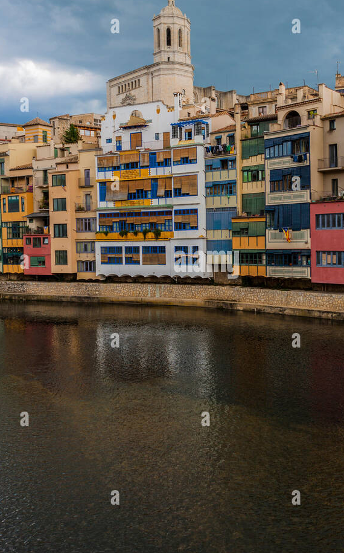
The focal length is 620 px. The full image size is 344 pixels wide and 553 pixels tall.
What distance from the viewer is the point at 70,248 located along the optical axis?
6428 cm

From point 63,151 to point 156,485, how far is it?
56.1m

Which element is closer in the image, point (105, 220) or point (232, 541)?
point (232, 541)

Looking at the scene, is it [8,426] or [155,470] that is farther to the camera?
[8,426]

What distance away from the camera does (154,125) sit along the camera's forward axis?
5914 centimetres

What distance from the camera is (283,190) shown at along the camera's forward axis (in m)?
48.6

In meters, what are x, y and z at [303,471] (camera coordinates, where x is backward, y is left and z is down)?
(-16.53, -3.55, 5.23)

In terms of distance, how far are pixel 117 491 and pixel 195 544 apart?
331cm

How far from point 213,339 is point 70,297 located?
26761mm

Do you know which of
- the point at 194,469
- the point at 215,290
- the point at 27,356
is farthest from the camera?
the point at 215,290

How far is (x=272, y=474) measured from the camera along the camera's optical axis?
16.4m

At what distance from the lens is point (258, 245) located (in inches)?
2007

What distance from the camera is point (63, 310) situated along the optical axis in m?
55.1

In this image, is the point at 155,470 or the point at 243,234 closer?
the point at 155,470

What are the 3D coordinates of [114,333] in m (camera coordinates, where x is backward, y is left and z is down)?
(-40.85, 3.74, 3.70)

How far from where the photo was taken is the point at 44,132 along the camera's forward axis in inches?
3072

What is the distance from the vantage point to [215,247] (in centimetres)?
5510

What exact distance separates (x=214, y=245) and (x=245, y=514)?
41.9m

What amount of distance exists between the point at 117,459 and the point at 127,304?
126 ft

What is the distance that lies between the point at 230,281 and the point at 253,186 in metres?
8.33

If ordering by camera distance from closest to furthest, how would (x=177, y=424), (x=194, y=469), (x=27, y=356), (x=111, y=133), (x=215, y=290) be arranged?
(x=194, y=469) → (x=177, y=424) → (x=27, y=356) → (x=215, y=290) → (x=111, y=133)

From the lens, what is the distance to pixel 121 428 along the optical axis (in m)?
20.8

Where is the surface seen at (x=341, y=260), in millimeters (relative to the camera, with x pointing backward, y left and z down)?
(-43937, -12102, -1165)
